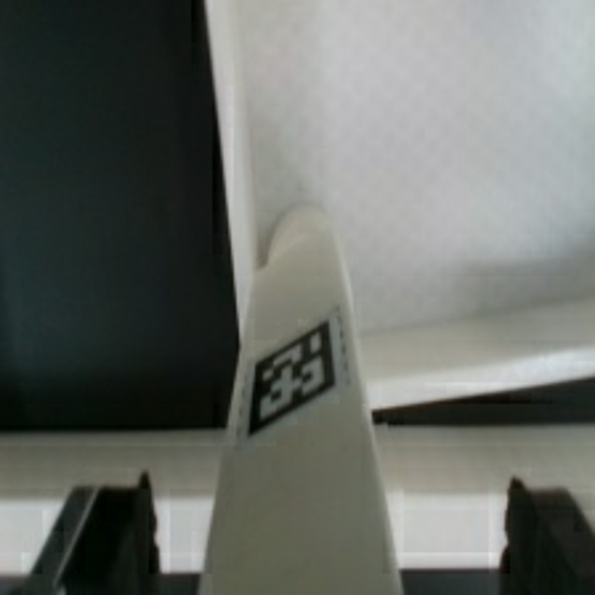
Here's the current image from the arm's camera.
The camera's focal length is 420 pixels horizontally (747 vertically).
- The point at <237, 551> and the point at <511, 27>: which of them is farther from the lens?
A) the point at <511, 27>
B) the point at <237, 551>
- A
- How far away does the point at <540, 269> sit from the point where this was shot?
A) 0.185 m
B) 0.028 m
C) 0.053 m
D) 0.099 m
- A
- How far off is the point at <519, 184> from whoever took this picture?
A) 0.178 m
B) 0.584 m
C) 0.098 m
D) 0.323 m
- A
- How far is it from the point at <511, 27> over to the point at <492, 559>?
A) 0.061 m
B) 0.030 m
C) 0.015 m
D) 0.122 m
- D
